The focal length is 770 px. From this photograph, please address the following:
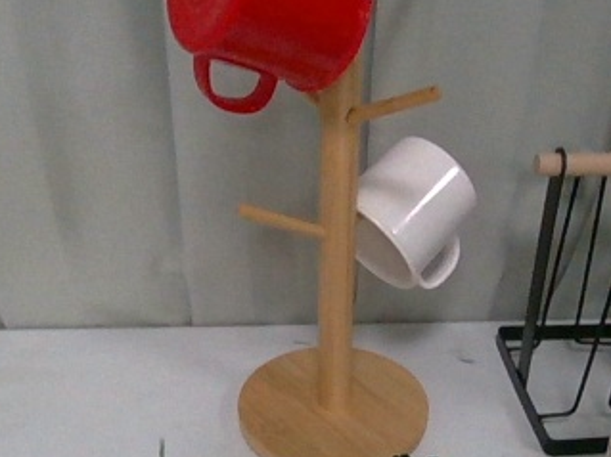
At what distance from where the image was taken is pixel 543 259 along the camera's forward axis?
18.80 inches

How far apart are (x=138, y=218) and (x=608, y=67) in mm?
328

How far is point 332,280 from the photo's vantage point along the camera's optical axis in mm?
444

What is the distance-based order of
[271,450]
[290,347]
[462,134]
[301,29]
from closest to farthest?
[301,29]
[271,450]
[462,134]
[290,347]

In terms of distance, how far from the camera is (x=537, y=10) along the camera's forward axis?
1.514 ft

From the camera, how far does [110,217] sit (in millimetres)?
538

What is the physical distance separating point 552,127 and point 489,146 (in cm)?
4.5

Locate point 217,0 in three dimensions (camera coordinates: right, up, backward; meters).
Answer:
(-0.037, 0.094, -0.331)

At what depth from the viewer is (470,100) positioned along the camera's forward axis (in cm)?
49.0

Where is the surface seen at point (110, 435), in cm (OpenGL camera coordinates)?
(-12.7, -13.5, -49.2)

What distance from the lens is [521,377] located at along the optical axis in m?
0.519

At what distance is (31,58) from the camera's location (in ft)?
1.559

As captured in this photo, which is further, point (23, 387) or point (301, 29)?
point (23, 387)

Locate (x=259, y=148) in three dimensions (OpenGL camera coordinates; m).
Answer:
(-0.029, 0.051, -0.501)

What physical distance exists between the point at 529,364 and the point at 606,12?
229 millimetres

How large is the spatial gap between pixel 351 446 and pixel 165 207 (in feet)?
0.678

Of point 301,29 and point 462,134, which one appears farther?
point 462,134

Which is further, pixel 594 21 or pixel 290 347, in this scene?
pixel 290 347

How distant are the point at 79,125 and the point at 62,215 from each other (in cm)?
7.1

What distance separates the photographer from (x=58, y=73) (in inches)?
18.97

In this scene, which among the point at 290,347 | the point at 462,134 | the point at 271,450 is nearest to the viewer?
the point at 271,450

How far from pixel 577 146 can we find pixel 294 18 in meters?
0.267

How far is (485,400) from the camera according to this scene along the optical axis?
0.520 meters
